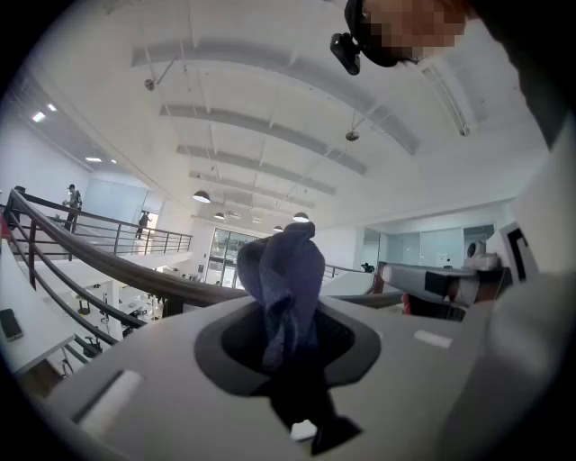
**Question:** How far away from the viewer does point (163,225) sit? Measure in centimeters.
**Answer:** That's 319.6 cm.

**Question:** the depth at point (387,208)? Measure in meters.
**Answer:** Roughly 2.078 m from the viewpoint.

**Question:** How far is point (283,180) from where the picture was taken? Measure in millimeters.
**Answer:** 3624 mm, roughly.

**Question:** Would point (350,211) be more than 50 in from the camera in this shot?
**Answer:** yes

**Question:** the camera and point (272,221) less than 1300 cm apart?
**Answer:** yes

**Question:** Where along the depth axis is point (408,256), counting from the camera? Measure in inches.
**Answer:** Somewhere near 115.5 in.

